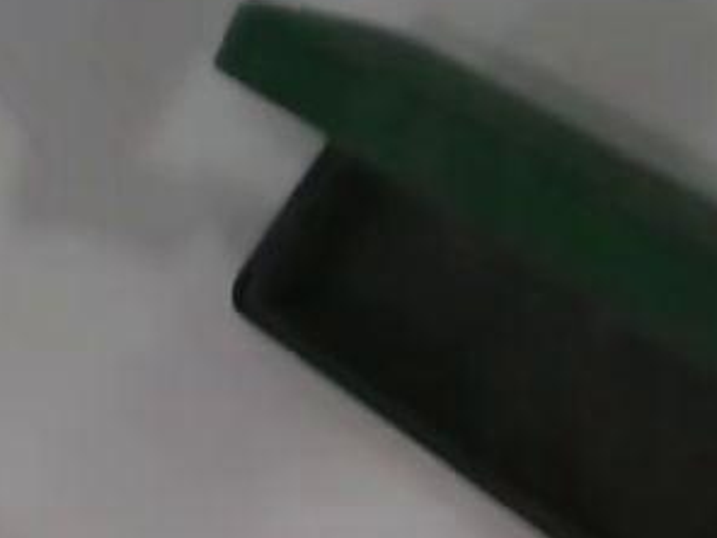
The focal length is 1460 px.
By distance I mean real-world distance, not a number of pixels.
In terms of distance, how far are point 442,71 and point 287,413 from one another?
3.75 inches

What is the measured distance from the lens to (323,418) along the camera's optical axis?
36.3cm

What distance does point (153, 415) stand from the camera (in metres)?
0.383

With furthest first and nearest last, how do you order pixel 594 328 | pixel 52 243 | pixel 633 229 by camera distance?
pixel 52 243 → pixel 594 328 → pixel 633 229

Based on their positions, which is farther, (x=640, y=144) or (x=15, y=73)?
(x=15, y=73)

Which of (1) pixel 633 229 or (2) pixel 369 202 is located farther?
(2) pixel 369 202

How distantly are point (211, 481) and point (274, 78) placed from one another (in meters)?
0.117

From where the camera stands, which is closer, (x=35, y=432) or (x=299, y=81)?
(x=299, y=81)

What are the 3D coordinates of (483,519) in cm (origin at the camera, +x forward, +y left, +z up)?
(34.0, -2.9, -5.7)

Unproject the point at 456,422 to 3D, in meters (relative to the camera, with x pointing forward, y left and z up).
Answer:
(0.342, -0.023, -0.036)

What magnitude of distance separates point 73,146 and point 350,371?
11.4 centimetres

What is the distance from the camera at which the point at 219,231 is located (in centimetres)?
38.7

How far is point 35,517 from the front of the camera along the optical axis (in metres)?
0.390

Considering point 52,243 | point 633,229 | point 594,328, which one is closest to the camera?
point 633,229

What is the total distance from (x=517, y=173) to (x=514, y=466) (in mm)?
89

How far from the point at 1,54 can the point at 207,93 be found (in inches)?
2.83

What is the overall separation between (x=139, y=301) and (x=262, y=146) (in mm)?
52

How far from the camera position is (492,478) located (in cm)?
33.5

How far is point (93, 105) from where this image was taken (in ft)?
1.357

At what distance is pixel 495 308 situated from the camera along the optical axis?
0.343 meters

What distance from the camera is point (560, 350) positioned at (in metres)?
0.335

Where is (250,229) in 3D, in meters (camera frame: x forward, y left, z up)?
(0.383, 0.028, 0.010)

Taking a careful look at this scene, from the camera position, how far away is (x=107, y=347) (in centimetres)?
39.3
